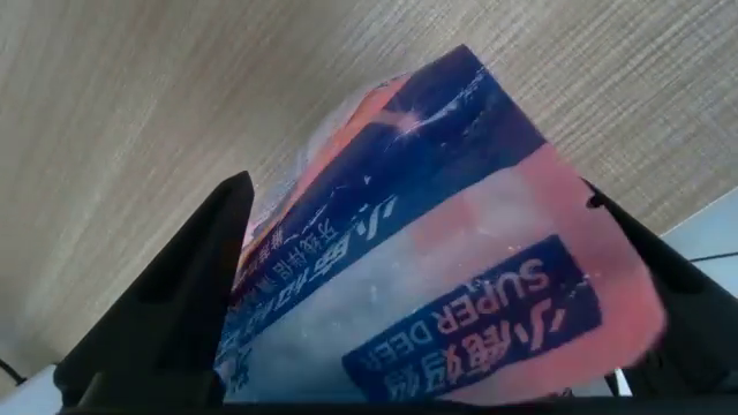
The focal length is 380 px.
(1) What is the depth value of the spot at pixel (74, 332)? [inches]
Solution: 13.1 in.
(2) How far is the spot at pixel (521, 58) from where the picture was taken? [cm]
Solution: 19.1 cm.
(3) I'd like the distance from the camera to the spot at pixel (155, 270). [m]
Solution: 0.080 m.
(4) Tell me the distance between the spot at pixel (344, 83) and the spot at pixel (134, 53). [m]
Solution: 0.148 m.
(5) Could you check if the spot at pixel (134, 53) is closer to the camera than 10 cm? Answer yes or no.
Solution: No.
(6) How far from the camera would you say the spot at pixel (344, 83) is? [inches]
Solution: 8.4 in.
